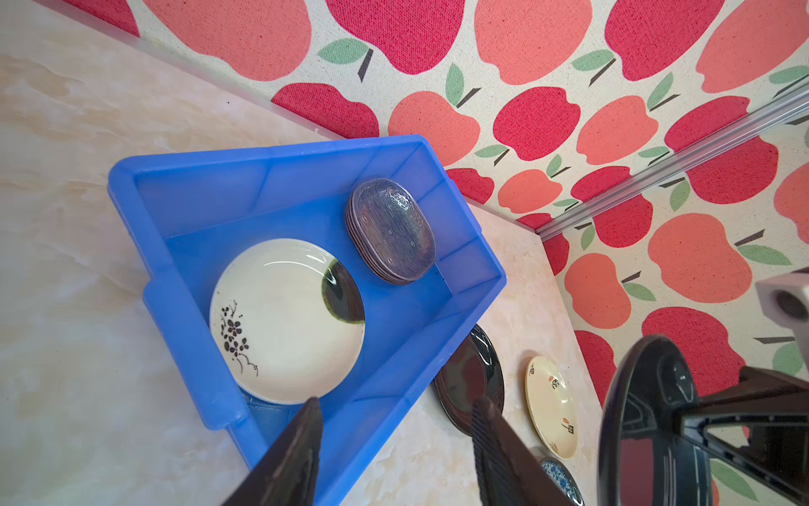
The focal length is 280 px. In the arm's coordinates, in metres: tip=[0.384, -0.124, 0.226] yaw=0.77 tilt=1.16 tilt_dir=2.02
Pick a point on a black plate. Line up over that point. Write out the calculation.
Black plate: at (470, 375)
Spot straight below the gripper: (247, 436)
Error right in the picture ≈ 0.284 m
Error up in the picture ≈ 0.074 m
Picture right, in the arm's axes = (cos(yaw), sin(yaw)) = (cos(0.77), sin(0.77)) = (0.718, 0.696)
Picture up, in the arm's axes = (-sin(yaw), cos(yaw)) = (-0.696, 0.718)
Move = error right × picture right + error up × picture up = 0.284 × (0.718, 0.696) + 0.074 × (-0.696, 0.718) = (0.152, 0.251) m
Target = tip + move = (0.384, -0.124) + (0.152, 0.251) = (0.536, 0.127) m
Distance to move = √(0.152² + 0.251²) = 0.293 m
Lined up before moving (within 0.02 m)? 0.293 ≥ 0.02, so no
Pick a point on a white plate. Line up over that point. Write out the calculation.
White plate: at (287, 315)
Spot straight below the gripper: (247, 436)
Error right in the picture ≈ 0.009 m
Error up in the picture ≈ 0.097 m
Picture right, in the arm's axes = (cos(yaw), sin(yaw)) = (cos(0.77), sin(0.77)) = (0.718, 0.696)
Picture up, in the arm's axes = (-sin(yaw), cos(yaw)) = (-0.696, 0.718)
Move = error right × picture right + error up × picture up = 0.009 × (0.718, 0.696) + 0.097 × (-0.696, 0.718) = (-0.061, 0.076) m
Target = tip + move = (0.384, -0.124) + (-0.061, 0.076) = (0.323, -0.048) m
Distance to move = √((-0.061)² + 0.076²) = 0.097 m
Lined up before moving (within 0.02 m)? 0.097 ≥ 0.02, so no
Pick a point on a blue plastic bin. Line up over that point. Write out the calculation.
Blue plastic bin: at (200, 204)
Spot straight below the gripper: (247, 436)
Error right in the picture ≈ -0.090 m
Error up in the picture ≈ 0.156 m
Picture right, in the arm's axes = (cos(yaw), sin(yaw)) = (cos(0.77), sin(0.77)) = (0.718, 0.696)
Picture up, in the arm's axes = (-sin(yaw), cos(yaw)) = (-0.696, 0.718)
Move = error right × picture right + error up × picture up = -0.090 × (0.718, 0.696) + 0.156 × (-0.696, 0.718) = (-0.173, 0.049) m
Target = tip + move = (0.384, -0.124) + (-0.173, 0.049) = (0.211, -0.075) m
Distance to move = √((-0.173)² + 0.049²) = 0.180 m
Lined up before moving (within 0.02 m)? 0.180 ≥ 0.02, so no
